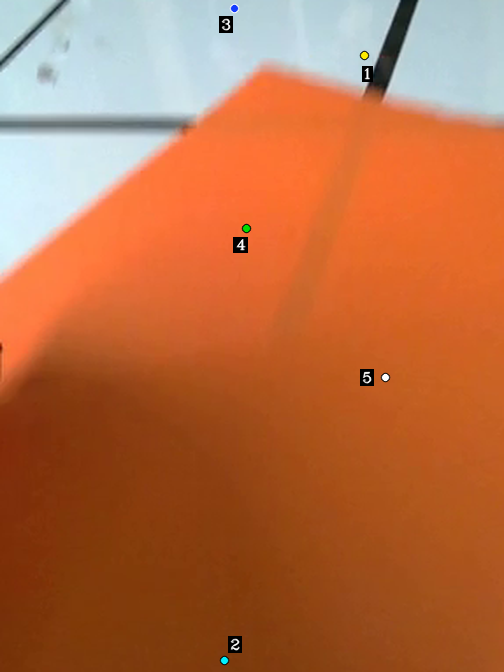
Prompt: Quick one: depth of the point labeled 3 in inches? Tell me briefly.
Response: Approximately 6.4 inches.

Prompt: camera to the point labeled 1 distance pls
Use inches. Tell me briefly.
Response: Close to 5.4 inches.

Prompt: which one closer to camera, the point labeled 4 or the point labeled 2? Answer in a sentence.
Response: The point labeled 2 is nearer.

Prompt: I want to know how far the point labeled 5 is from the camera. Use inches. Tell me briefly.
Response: Depth: 3.4 inches.

